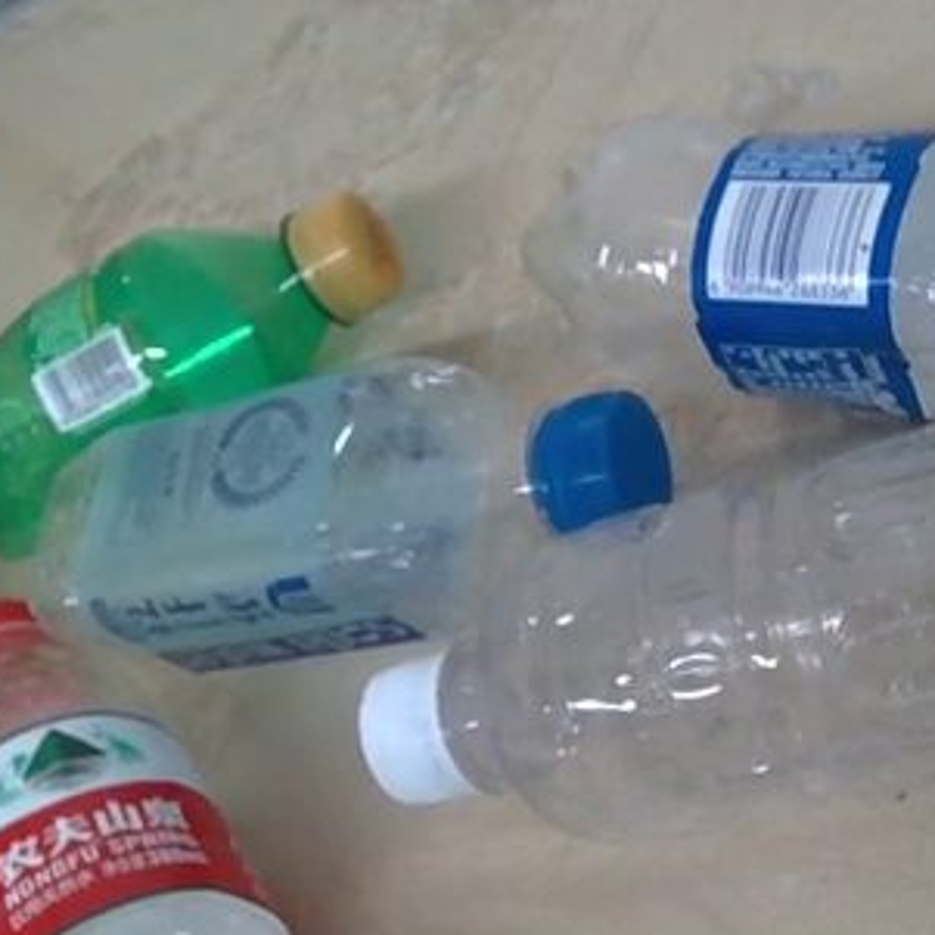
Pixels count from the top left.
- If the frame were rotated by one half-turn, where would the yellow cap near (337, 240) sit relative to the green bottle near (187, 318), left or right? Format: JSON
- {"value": "left"}
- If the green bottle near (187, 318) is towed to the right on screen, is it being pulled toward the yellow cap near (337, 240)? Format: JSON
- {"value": "yes"}
